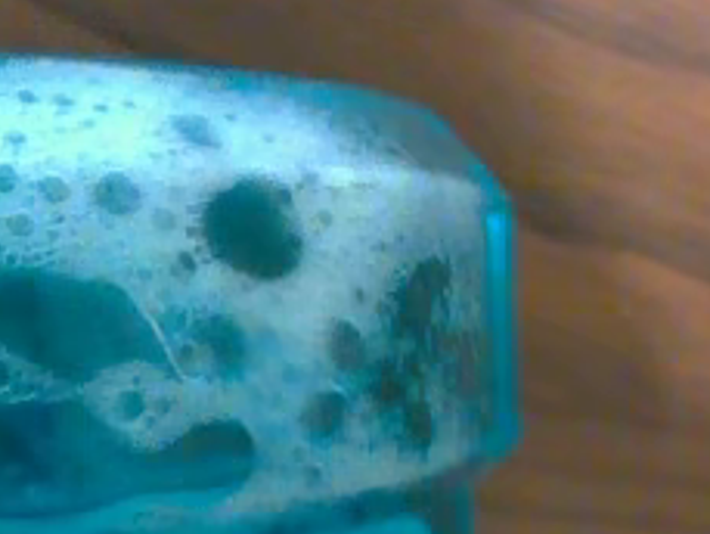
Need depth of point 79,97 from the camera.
Maybe 0.067m.

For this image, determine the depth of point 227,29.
I'd say 0.115m.

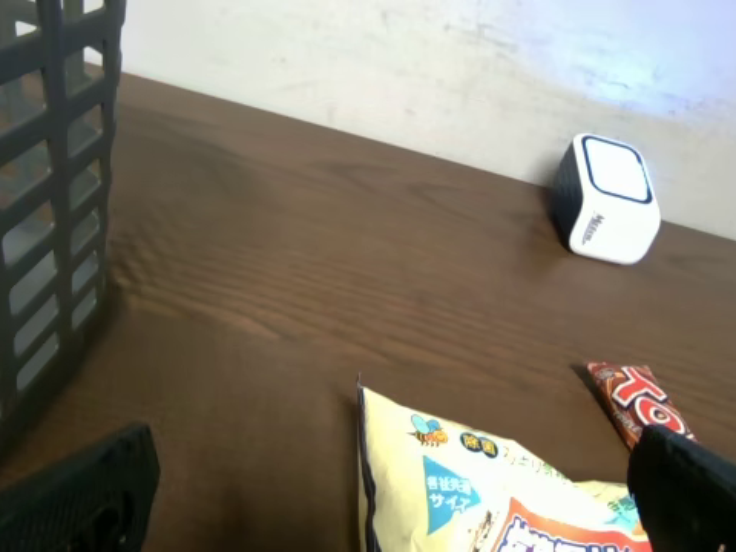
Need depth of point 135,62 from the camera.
Maybe 0.548m.

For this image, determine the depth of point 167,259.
I'd say 0.340m.

